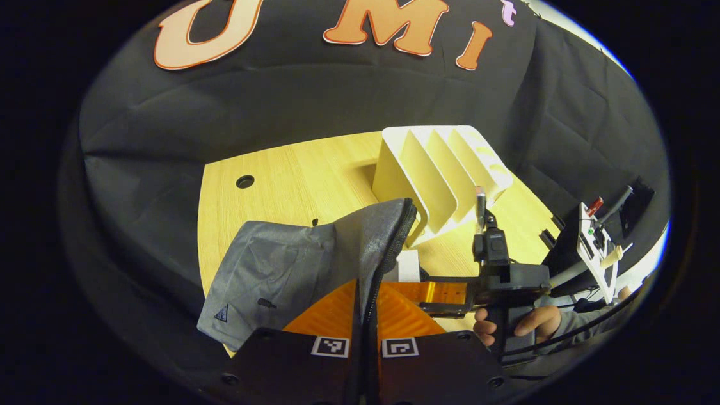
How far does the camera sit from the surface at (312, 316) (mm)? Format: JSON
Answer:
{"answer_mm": 84}
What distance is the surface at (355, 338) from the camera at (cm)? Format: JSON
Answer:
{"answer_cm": 6.8}
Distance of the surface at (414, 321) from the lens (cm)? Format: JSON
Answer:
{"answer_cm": 8.0}
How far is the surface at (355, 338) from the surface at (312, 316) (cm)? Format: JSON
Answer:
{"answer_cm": 2.6}
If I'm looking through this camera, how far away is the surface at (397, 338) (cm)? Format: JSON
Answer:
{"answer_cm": 6.2}
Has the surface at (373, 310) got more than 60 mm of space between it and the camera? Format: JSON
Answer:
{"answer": true}
